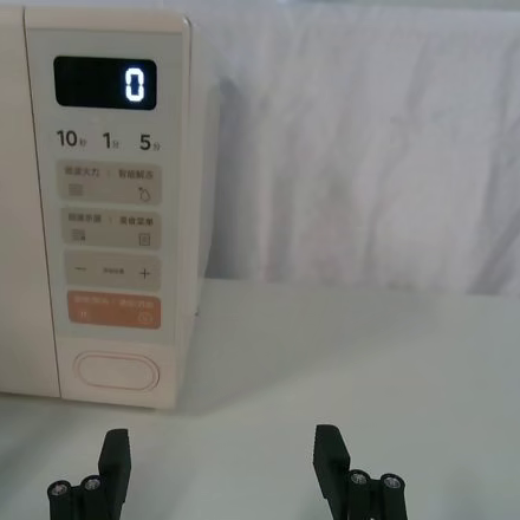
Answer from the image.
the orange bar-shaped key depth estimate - 0.288 meters.
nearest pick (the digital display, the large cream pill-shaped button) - The digital display.
